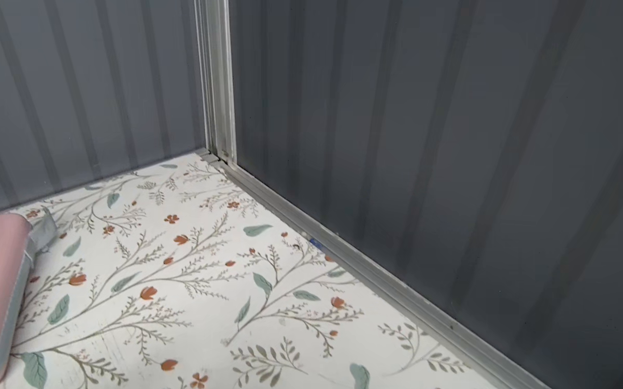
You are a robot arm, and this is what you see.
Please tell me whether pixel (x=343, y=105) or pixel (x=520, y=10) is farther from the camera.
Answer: Between pixel (x=520, y=10) and pixel (x=343, y=105), the one that lies farther from the camera is pixel (x=343, y=105).
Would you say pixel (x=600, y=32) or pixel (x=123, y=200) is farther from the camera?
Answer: Depth comparison of pixel (x=600, y=32) and pixel (x=123, y=200): the farther is pixel (x=123, y=200).
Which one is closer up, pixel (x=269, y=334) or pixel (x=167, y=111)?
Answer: Of the two, pixel (x=269, y=334) and pixel (x=167, y=111), the one nearest the camera is pixel (x=269, y=334).
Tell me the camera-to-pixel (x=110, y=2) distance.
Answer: The distance between the lens and pixel (x=110, y=2) is 39.7 centimetres.
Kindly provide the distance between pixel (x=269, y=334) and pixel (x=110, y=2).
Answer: The estimated distance from pixel (x=110, y=2) to pixel (x=269, y=334) is 40.4 centimetres.
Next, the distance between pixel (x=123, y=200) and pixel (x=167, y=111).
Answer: The real-world distance between pixel (x=123, y=200) and pixel (x=167, y=111) is approximately 14.7 centimetres.
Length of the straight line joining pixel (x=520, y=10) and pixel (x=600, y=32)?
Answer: The estimated distance from pixel (x=600, y=32) to pixel (x=520, y=10) is 4.4 centimetres.
